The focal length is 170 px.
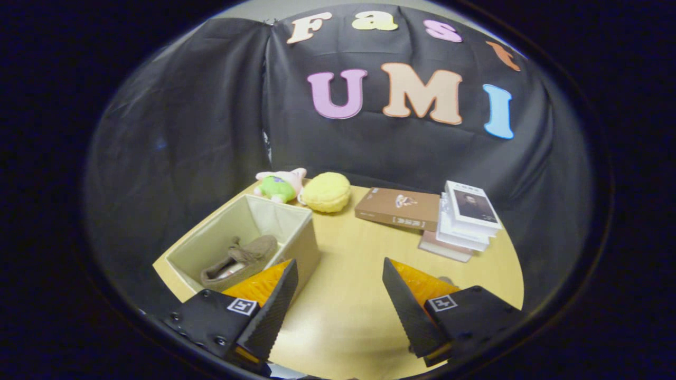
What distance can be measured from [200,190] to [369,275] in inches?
29.55

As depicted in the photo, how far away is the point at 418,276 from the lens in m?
0.10

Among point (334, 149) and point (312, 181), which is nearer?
point (312, 181)

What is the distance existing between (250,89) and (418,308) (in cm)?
108.2

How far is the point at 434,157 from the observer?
704 mm

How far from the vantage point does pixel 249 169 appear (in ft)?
2.80

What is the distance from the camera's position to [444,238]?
37.9 centimetres

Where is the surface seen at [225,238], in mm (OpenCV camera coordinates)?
(-280, 114, 338)

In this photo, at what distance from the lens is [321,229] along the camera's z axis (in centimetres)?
49.1

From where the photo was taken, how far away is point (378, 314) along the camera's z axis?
260mm

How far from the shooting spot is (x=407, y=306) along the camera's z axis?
3.12 inches

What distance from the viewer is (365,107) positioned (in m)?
0.70

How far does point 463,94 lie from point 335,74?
0.61 metres

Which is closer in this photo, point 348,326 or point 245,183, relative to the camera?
point 348,326

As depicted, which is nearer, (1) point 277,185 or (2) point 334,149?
(1) point 277,185

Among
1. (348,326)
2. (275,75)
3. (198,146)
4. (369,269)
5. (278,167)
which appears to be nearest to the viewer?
(348,326)

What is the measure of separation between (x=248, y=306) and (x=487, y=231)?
1.695 feet

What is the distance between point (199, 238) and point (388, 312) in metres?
0.43

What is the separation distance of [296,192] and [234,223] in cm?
28.8

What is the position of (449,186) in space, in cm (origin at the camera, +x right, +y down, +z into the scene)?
(37.8, -4.1, 52.3)

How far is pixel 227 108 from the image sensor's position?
583 millimetres

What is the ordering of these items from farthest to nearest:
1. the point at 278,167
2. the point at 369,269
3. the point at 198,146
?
the point at 278,167
the point at 198,146
the point at 369,269

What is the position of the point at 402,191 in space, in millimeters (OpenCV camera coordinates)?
(212, -20, 583)
